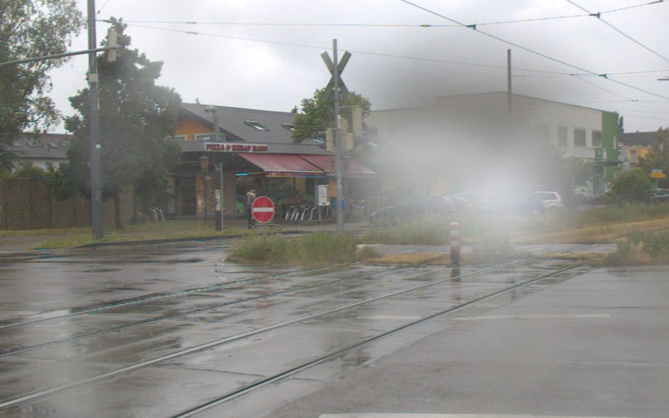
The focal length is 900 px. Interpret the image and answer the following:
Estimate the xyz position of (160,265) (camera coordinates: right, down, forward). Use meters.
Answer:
(-3.60, 1.10, 18.63)

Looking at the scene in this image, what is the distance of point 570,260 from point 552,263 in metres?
0.41

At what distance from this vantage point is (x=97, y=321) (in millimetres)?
11048

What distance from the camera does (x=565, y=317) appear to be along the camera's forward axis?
33.0 ft

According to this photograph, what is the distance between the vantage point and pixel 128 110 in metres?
38.2

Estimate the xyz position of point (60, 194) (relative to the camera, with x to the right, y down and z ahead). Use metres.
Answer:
(-11.73, -0.60, 38.62)

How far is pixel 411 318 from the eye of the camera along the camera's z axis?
1081 centimetres

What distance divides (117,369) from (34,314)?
14.3 feet

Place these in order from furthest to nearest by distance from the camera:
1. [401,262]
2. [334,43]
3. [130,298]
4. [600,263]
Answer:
[334,43], [401,262], [600,263], [130,298]

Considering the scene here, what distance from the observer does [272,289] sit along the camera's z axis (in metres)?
20.9

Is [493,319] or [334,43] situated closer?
[493,319]

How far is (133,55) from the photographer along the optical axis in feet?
129

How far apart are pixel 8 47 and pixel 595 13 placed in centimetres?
2526

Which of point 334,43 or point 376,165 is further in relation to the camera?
point 376,165

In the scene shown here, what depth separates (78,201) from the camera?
4349cm

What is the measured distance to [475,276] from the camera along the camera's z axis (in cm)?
1906

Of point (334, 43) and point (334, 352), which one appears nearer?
point (334, 352)

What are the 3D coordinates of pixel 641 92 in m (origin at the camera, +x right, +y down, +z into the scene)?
(6.33, -2.30, 18.40)

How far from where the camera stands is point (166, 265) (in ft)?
61.4

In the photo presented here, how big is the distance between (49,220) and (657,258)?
105 feet

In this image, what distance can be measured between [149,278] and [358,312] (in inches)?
243

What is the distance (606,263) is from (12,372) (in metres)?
12.1

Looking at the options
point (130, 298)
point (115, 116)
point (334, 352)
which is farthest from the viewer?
point (115, 116)
